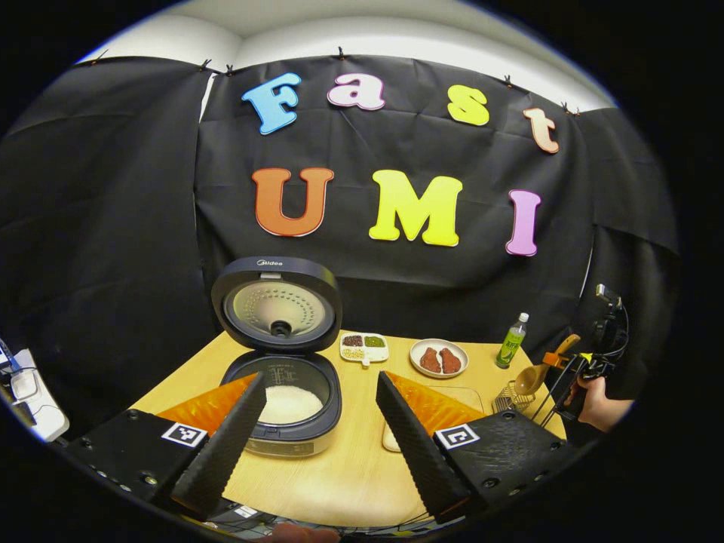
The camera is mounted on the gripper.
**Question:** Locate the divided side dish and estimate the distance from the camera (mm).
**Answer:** (x=363, y=347), 694 millimetres

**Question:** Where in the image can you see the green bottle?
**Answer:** (x=511, y=341)

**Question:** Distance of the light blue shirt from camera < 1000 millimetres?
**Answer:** The camera can't see the light blue shirt from here.

